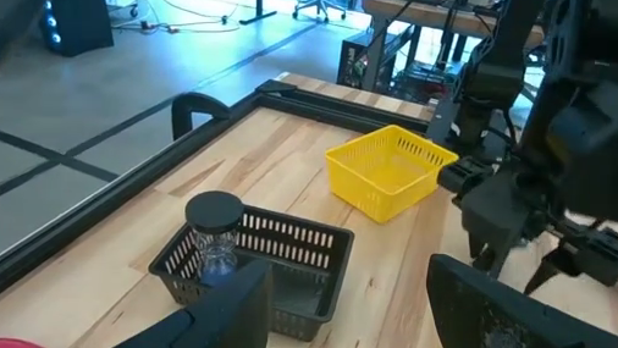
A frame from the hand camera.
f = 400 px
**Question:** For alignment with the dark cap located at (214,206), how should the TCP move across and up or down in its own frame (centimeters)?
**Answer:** left by 9.5 centimeters, then down by 5.6 centimeters

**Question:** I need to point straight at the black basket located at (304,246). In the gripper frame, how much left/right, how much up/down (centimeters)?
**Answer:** left by 2.5 centimeters, then down by 12.2 centimeters

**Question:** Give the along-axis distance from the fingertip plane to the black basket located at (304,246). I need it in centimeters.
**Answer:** 26.4 centimeters

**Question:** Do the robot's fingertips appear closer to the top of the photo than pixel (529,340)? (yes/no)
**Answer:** yes

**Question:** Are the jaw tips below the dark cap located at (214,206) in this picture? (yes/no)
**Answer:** yes

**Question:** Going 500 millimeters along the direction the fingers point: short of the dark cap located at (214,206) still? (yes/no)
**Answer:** no

